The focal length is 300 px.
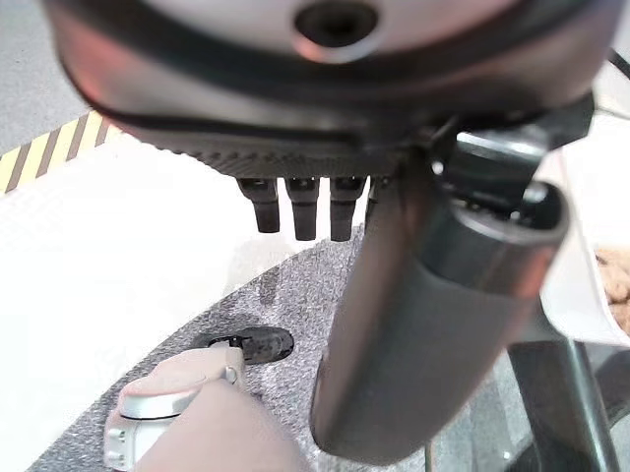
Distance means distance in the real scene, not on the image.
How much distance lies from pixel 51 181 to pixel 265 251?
44.0cm

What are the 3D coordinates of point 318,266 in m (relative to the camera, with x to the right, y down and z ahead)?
(-0.022, 0.039, 0.667)

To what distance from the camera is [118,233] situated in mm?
592

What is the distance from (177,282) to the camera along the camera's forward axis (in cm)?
59.5

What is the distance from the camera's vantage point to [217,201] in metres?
0.649

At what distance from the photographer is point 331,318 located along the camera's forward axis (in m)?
0.645

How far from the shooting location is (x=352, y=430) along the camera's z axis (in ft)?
0.261

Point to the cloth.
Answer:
(615, 280)

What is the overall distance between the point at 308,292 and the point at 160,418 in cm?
44.4

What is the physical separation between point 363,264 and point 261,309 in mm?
578

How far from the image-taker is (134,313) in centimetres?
56.7

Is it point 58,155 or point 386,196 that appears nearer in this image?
point 386,196

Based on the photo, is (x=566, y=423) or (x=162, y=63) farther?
(x=566, y=423)

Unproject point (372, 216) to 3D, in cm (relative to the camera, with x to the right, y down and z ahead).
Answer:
(1.1, -0.8, 7.5)

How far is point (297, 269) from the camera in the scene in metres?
0.656

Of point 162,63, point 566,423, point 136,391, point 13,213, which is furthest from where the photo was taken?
point 13,213

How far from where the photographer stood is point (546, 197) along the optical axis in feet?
0.176

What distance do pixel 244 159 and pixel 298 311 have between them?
583 mm
